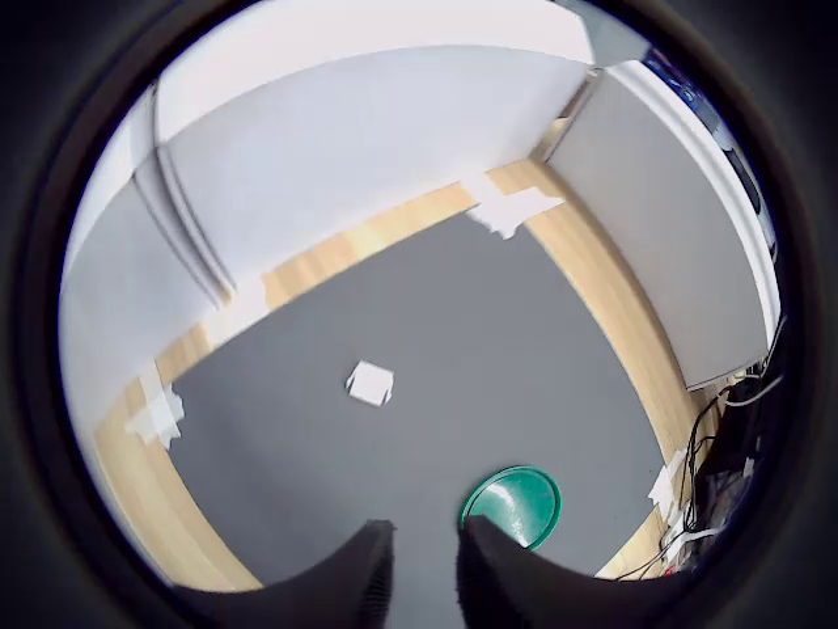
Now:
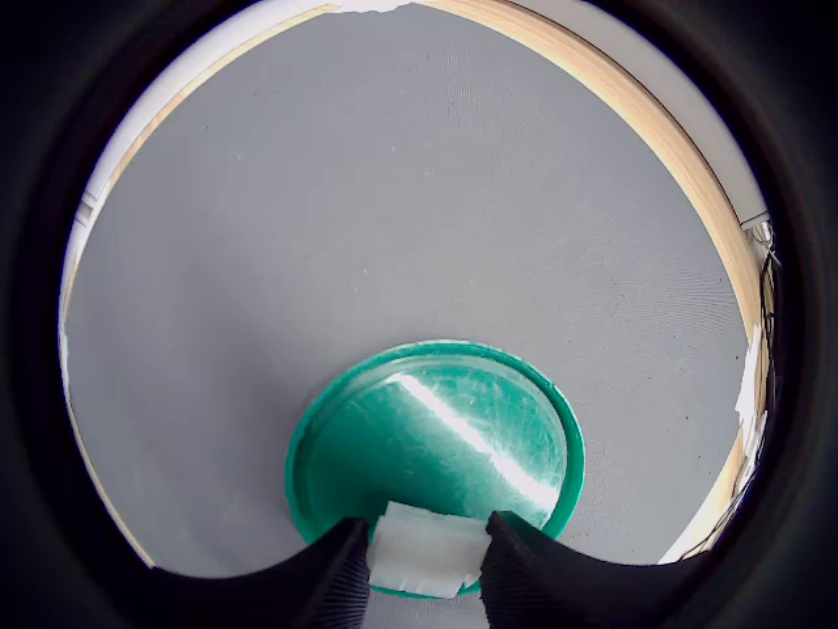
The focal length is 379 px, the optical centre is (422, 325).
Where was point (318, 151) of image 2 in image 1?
[485, 383]
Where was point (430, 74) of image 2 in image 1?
[531, 336]
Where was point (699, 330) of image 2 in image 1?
[620, 460]
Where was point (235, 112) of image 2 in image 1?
[431, 328]
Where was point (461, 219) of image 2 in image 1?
[533, 423]
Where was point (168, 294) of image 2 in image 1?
[404, 435]
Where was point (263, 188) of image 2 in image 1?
[460, 397]
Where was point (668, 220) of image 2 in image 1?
[617, 412]
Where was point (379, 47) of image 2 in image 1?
[508, 301]
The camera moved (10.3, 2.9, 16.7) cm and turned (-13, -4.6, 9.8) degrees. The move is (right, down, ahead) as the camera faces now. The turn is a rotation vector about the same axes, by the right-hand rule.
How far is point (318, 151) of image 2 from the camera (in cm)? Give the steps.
Same point in image 1: (485, 383)
Lens distortion: too large to triangulate
Depth ≈ 10.3 cm
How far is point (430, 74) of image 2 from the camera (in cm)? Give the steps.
Same point in image 1: (531, 336)
Lens distortion: too large to triangulate
Depth ≈ 11.2 cm
